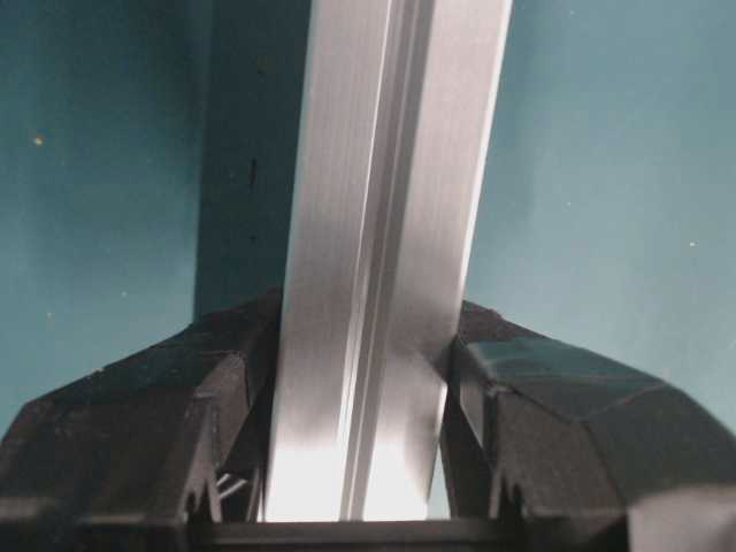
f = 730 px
Q1. From where this photo was taken, how far away is point (x=159, y=332) (cm)? Format: JSON
A1. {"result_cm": 17.2}

Q2. Say the depth of point (x=283, y=120). Measure in cm. Format: JSON
A2. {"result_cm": 15.9}

Q3. How long would a straight line from point (x=528, y=113) to point (x=528, y=313) be (cm)? Format: JSON
A3. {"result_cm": 4.8}

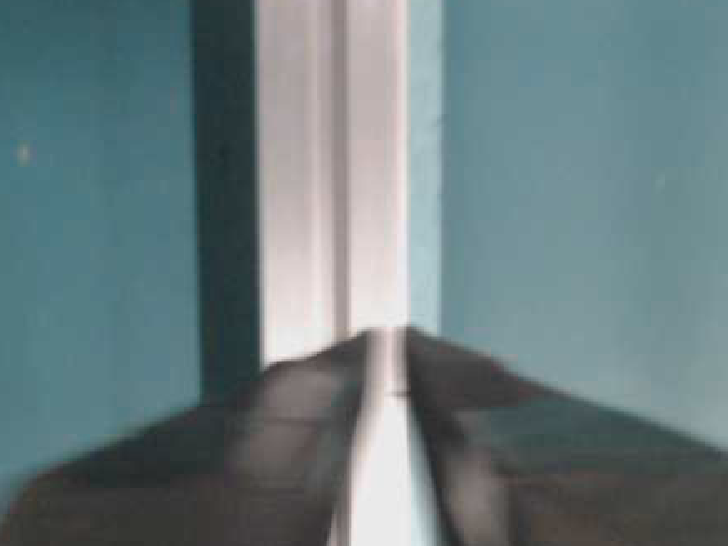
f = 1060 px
Q4. From where this photo was taken, how far away is point (x=555, y=209) (cm)? Format: JSON
A4. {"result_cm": 26.0}

Q5. Say the depth of point (x=247, y=346). Measure in cm. Format: JSON
A5. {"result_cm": 26.1}

Q6. How long would a straight line from point (x=121, y=85) to point (x=161, y=368) be (cm)? Format: JSON
A6. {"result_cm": 6.9}

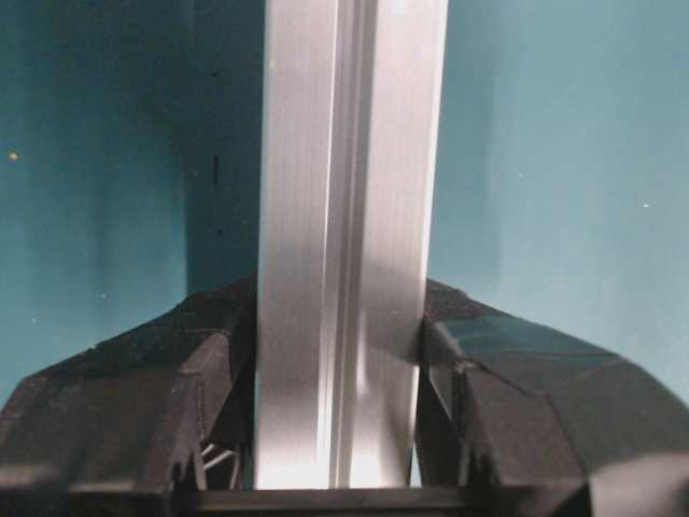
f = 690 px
Q7. From where this photo was taken, how far away is point (x=474, y=226) (cm)? Format: JSON
A7. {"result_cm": 16.7}

Q8. Say the depth of point (x=229, y=210). Measure in cm. Format: JSON
A8. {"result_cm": 16.3}

Q9. How long would a straight line from point (x=295, y=181) to point (x=474, y=226) be (cm)? Format: JSON
A9. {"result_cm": 6.4}

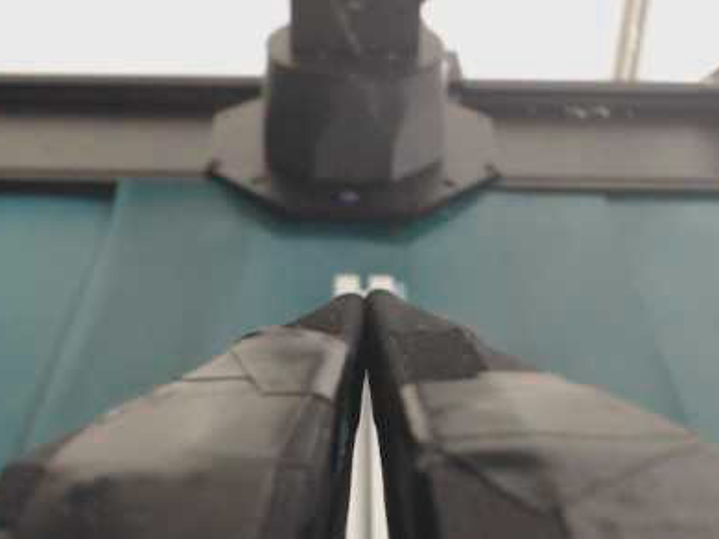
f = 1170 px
Q10. From where this photo was taken, how far away is point (x=478, y=200) (cm)? Format: JSON
A10. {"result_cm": 70.6}

Q11. Say the depth of point (x=233, y=157). Measure in cm. Format: JSON
A11. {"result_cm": 70.5}

Q12. How long would a straight line from point (x=65, y=218) to point (x=649, y=170) be (cm)? Format: JSON
A12. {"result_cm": 36.3}

